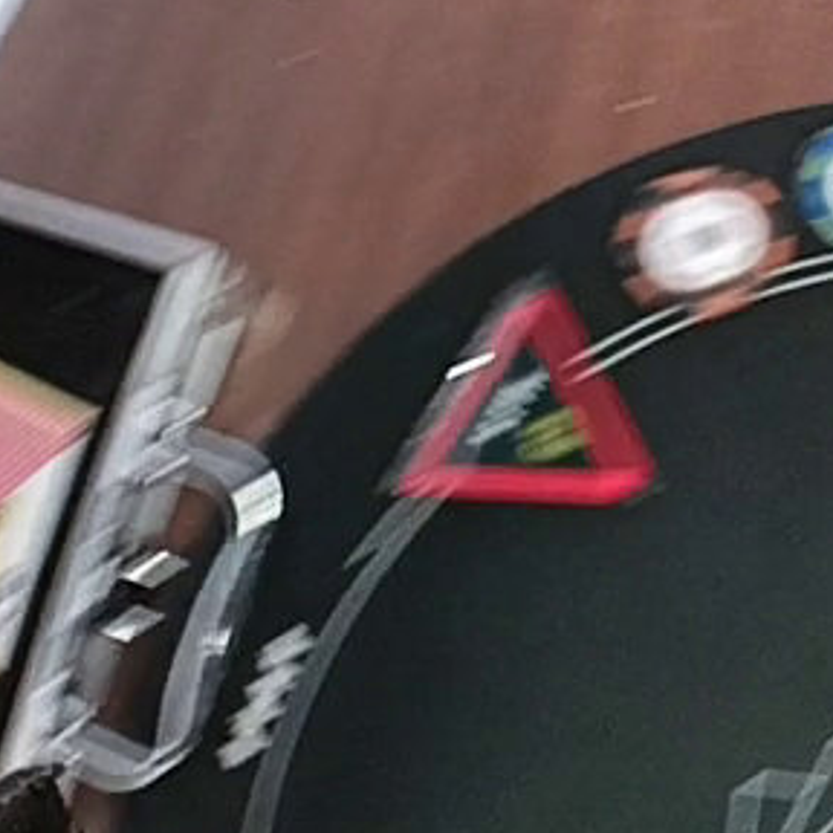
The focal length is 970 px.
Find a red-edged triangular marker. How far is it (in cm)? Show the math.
Location: (533, 429)
Edges: (401, 490), (607, 379)
Apparent span = sqrt((607 - 401)^2 + (490 - 379)^2) = 234 px
Actual span ≈ 6.5 cm
Depth = focal length * actual span / apparent span = 970 * 6.5 / 234 = 26.9 cm
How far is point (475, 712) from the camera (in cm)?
24.6
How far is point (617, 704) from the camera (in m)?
0.235
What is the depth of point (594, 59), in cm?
29.2
